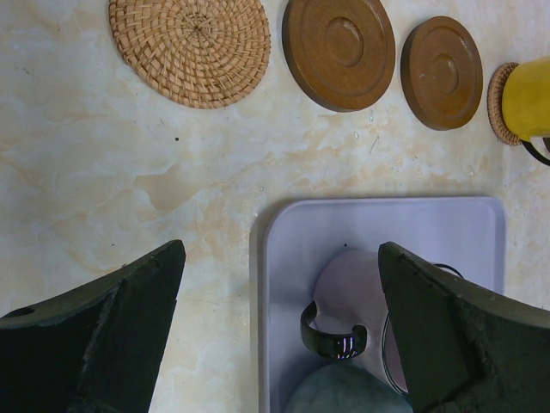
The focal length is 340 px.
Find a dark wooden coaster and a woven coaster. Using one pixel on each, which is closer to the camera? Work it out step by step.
Dark wooden coaster: pixel (339, 43), depth ≈ 27.2 cm
Woven coaster: pixel (199, 51), depth ≈ 22.3 cm
Comparison: 22.3 < 27.2
Closer: woven coaster
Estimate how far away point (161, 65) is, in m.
0.212
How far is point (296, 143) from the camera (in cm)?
26.6
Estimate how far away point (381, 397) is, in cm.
22.4
